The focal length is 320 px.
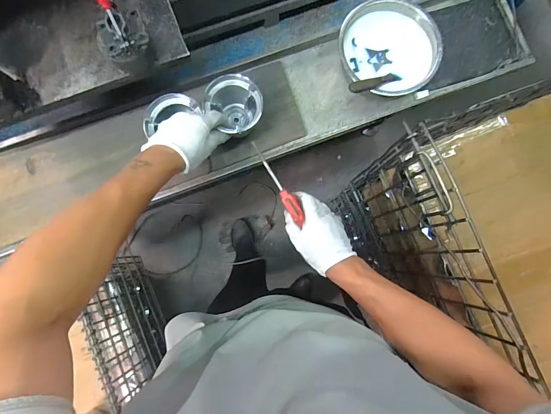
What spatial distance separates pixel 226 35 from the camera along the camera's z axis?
652mm

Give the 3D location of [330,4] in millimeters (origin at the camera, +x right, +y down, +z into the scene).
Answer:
(115, -427, 677)

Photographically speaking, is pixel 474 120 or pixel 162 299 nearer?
pixel 474 120

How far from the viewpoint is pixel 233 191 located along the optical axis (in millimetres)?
1322

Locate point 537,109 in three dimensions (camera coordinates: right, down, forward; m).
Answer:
(0.490, -0.181, 0.598)

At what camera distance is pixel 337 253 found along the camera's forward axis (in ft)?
1.575

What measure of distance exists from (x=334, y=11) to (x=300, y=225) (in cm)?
49.0

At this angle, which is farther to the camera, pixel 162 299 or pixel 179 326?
pixel 162 299

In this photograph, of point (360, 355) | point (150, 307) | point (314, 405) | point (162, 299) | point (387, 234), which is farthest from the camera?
point (162, 299)

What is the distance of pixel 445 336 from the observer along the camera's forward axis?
0.384 m

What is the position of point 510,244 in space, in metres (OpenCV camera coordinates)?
(0.443, 0.070, 0.605)

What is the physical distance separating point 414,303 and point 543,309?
1.099 feet

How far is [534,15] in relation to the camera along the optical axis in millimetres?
1513

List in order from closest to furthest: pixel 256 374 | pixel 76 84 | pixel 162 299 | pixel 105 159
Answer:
pixel 256 374 < pixel 76 84 < pixel 105 159 < pixel 162 299

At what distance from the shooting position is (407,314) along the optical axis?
0.414 meters

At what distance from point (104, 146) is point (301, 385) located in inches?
20.07

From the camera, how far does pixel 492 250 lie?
62.0 centimetres

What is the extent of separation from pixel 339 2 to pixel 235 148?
40.2cm

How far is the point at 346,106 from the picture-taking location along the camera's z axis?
0.596 meters

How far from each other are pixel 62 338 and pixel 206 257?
3.543 feet

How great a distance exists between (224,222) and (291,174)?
0.360 m

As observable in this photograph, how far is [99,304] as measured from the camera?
0.868 m

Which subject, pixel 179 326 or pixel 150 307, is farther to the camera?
pixel 150 307
